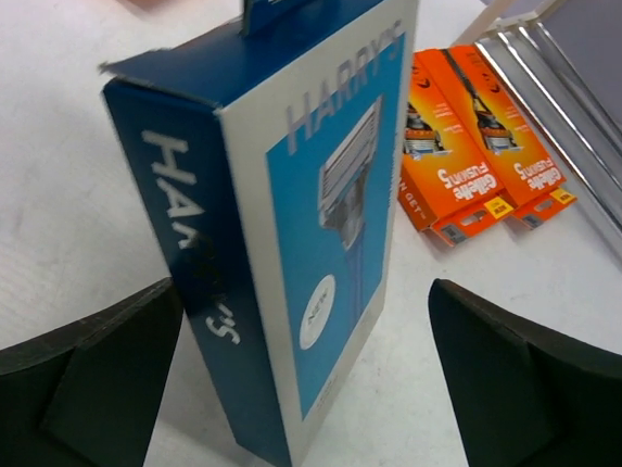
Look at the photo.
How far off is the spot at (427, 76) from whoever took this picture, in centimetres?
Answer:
About 39.2 cm
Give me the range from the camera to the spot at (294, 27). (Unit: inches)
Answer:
About 4.0 in
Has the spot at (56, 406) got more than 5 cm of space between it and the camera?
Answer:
Yes
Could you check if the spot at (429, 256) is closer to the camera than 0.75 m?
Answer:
Yes
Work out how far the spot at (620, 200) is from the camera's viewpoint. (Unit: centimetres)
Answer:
About 49.7 cm
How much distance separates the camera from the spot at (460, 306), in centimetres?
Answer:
About 11.8 cm
